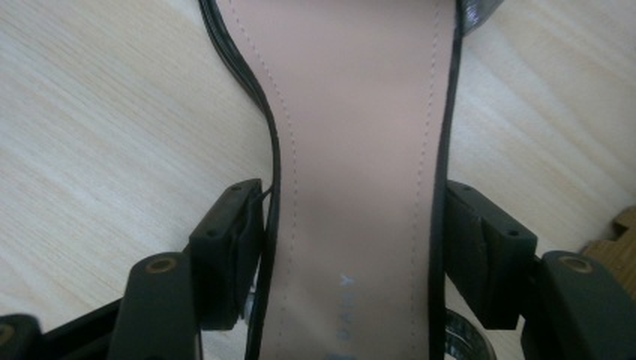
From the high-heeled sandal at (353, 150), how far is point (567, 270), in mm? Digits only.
51
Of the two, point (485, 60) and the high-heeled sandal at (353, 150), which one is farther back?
point (485, 60)
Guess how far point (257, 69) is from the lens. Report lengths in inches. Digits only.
3.5
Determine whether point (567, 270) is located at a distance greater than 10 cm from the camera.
No.
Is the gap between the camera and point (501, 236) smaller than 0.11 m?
Yes.
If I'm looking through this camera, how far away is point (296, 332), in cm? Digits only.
8.1
